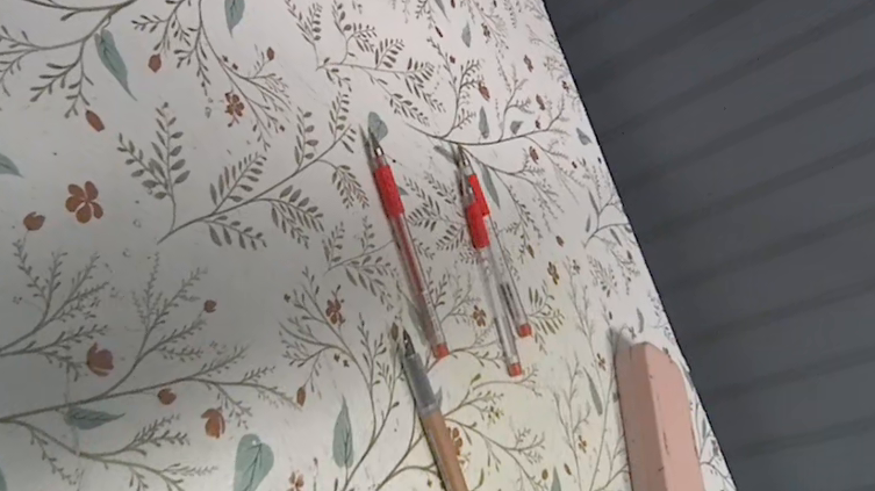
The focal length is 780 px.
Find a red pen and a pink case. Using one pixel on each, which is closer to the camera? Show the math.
Red pen: pixel (382, 171), depth ≈ 48.0 cm
Pink case: pixel (653, 389), depth ≈ 62.0 cm
Compare the depths: 48.0 < 62.0
Closer to the camera: red pen
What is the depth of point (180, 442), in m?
0.309
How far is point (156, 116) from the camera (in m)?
0.362
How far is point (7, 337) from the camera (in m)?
0.272
